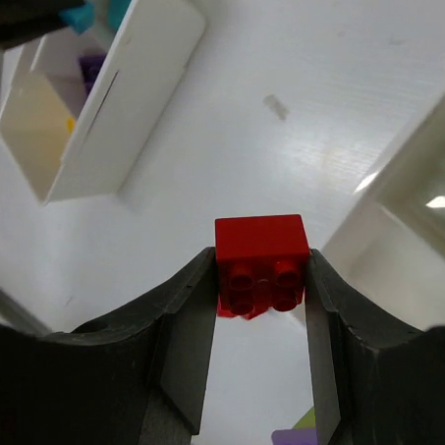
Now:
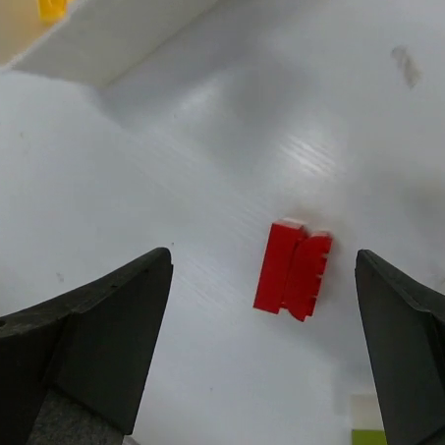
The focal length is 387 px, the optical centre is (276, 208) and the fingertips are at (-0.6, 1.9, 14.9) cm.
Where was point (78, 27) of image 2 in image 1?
[73, 163]
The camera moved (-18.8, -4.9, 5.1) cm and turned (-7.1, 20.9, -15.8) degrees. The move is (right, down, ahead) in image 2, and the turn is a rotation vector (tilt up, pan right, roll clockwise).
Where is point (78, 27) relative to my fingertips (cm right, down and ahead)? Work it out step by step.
In image 1: (73, 163)
Lens distortion: small
Without the rotation = (73, 163) rotated by (7.1, -20.9, 15.8) degrees = (-135, -9)
Disparity in x = -135 − 78 = -213 px
Pixels from centre = -135 − 276 = -411 px
Depth = (focal length × move right − pixels from centre × move ahead) ÷ disparity = (387 × (-18.8) − (-411) × 5.1) ÷ (-213) = (-7275.6 − (-2096.1)) ÷ (-213) = -5179.5 ÷ (-213) = 24.3 cm
Right of the camera ≈ -12.7 cm
Down from the camera ≈ -11.6 cm
Offset = (right, down, depth) − fingertips = (-12.7, -11.6, 24.3) − (-0.6, 1.9, 14.9) = (-12.1, -13.5, 9.4) cm
Would closing now pinch that exact spot? no
